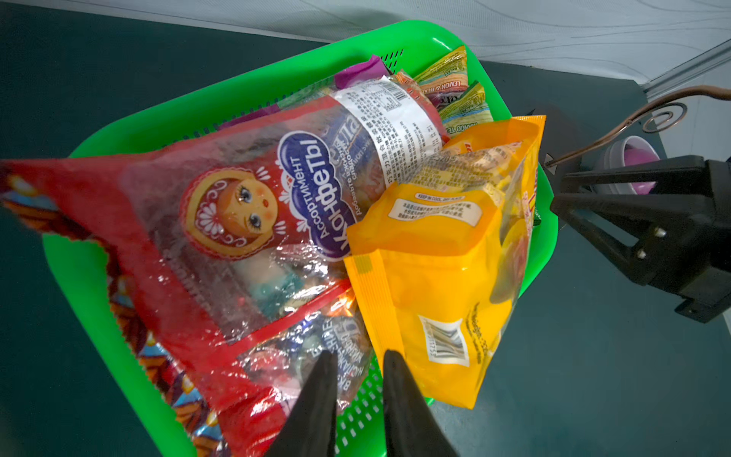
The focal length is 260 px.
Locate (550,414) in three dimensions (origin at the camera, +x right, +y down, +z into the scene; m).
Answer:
(0.252, 0.239, 0.341)

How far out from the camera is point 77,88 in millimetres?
234

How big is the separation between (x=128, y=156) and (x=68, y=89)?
22.6cm

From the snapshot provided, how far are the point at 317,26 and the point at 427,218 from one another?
302 mm

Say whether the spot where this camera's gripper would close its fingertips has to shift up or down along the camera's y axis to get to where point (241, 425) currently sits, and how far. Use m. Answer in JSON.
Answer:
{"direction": "down", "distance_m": 0.047}

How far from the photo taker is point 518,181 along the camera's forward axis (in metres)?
0.154

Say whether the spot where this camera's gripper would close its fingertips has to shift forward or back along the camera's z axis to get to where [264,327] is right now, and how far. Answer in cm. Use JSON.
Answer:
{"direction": "forward", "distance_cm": 3.3}

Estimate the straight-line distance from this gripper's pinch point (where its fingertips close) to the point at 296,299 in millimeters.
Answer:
54

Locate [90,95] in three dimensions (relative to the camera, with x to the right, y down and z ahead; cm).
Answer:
(-25.2, -11.1, 23.6)

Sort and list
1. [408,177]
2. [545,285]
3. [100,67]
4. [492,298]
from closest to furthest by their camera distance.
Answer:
[492,298] → [408,177] → [100,67] → [545,285]

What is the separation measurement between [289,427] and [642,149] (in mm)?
613

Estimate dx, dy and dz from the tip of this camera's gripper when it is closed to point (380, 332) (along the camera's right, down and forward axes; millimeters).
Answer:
(10, 8, 51)

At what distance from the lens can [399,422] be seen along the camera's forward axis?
0.213 ft

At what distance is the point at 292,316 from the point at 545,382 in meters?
0.390

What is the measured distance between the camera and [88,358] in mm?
205

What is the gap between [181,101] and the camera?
16.7cm

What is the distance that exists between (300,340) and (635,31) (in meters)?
0.694

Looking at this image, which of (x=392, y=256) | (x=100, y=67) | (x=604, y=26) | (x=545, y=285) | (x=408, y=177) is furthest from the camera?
(x=604, y=26)

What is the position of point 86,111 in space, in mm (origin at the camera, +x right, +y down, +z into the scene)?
(-252, -96, 233)

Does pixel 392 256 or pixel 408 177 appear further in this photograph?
pixel 408 177

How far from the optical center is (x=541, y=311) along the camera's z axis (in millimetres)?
367

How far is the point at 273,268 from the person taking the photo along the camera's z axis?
128 mm

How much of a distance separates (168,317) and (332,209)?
3.44 inches

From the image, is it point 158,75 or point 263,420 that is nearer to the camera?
point 263,420

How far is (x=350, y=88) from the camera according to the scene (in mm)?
185

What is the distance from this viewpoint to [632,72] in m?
0.556
